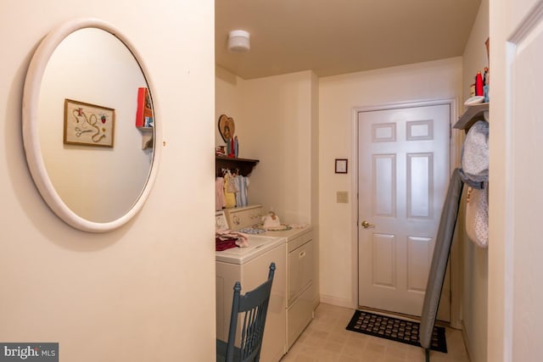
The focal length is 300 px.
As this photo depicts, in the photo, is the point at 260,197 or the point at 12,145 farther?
the point at 260,197

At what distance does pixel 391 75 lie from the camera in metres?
2.97

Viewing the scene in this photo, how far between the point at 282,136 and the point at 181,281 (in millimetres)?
2256

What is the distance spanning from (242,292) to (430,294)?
56.1 inches

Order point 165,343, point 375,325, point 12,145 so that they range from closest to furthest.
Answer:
point 12,145, point 165,343, point 375,325

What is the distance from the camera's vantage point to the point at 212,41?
4.24ft

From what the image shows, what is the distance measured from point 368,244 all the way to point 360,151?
0.98 metres

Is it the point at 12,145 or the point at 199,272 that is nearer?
the point at 12,145

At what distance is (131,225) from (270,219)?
1.95 meters

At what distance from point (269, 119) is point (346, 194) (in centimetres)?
116

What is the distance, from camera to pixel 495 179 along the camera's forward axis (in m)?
0.64

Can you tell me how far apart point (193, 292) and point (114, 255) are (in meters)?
0.43

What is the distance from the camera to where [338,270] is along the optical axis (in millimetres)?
3227

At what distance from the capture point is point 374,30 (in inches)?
88.7

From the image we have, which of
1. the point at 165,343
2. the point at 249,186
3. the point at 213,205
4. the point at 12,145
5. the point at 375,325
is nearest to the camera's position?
the point at 12,145

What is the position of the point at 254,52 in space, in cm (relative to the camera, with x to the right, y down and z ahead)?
(-14, -112, 260)

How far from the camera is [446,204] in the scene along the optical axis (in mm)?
2193

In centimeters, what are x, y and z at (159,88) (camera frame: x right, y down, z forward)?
(-38, -32, 102)

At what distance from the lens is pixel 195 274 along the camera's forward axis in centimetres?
120

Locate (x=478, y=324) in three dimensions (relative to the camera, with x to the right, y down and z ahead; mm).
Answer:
(1367, 949, 1979)

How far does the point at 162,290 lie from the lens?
40.8 inches

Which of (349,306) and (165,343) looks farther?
(349,306)

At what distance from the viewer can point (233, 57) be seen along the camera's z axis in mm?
2715
